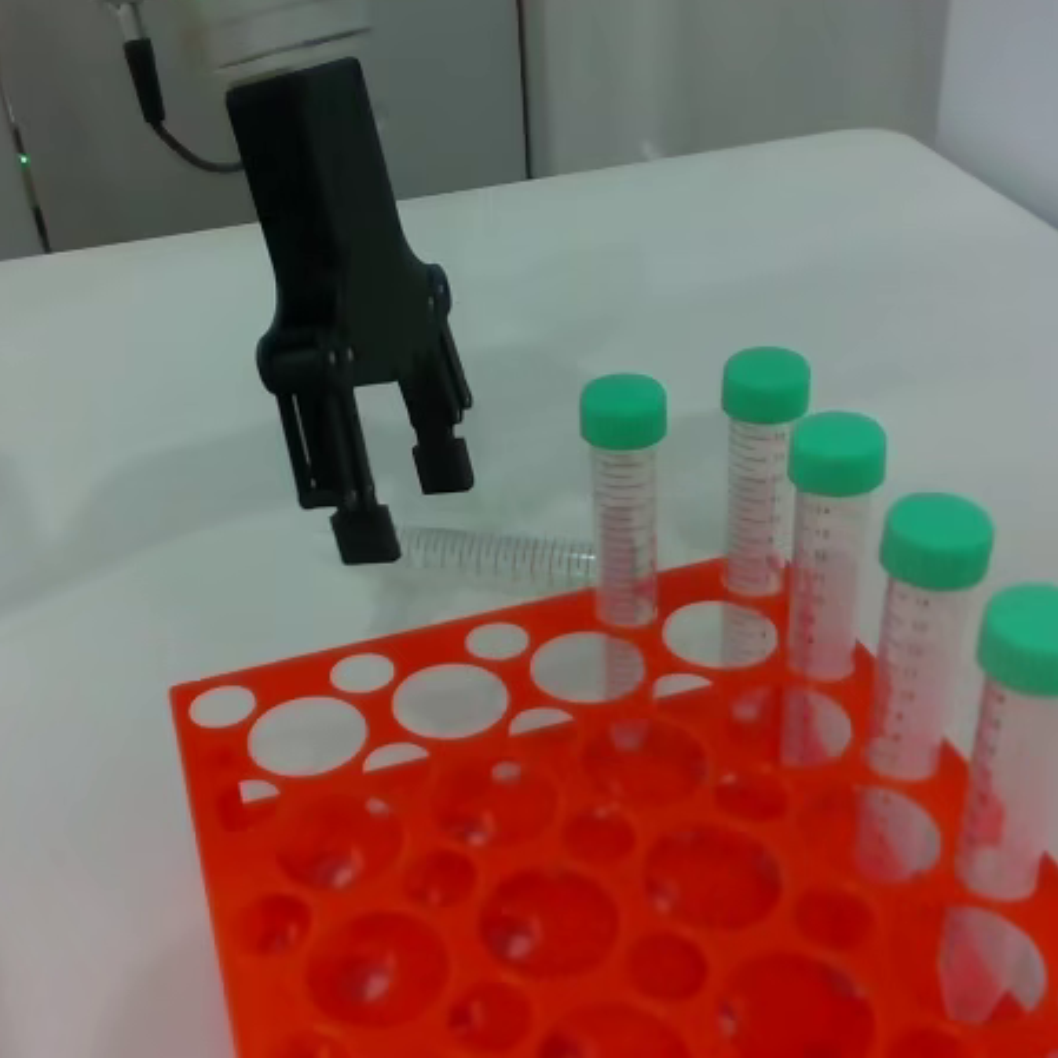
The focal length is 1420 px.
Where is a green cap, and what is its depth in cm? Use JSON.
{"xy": [1042, 632], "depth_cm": 26.7}
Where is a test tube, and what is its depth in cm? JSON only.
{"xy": [837, 458], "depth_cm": 32.4}
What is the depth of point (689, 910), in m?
0.33
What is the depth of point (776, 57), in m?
1.12
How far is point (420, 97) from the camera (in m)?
1.78
